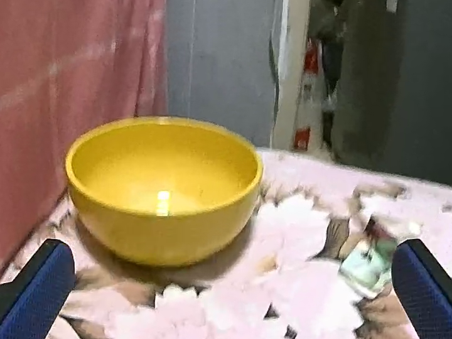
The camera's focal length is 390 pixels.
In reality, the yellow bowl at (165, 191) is 11.6 cm wide.
